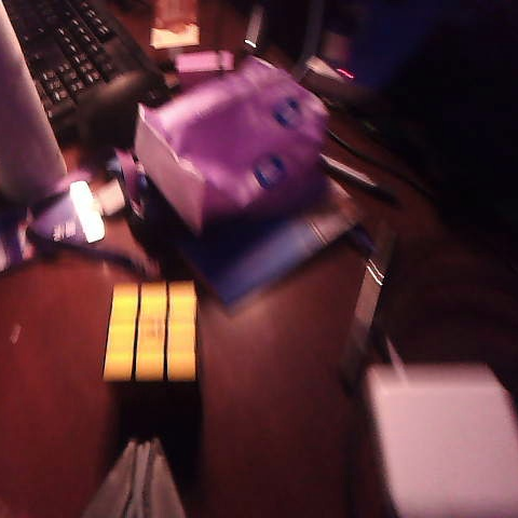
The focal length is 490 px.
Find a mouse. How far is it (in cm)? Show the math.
Location: (108, 108)
Endpoints: (123, 73), (123, 148)
Apparent size = 148 - 73 = 75 px
Actual size: about 7.0 cm
Depth = focal length * actual size / apparent size = 490 * 7.0 / 75 = 45.7 cm
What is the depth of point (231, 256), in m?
0.40
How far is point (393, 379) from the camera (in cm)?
31.0
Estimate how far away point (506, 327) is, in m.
0.35
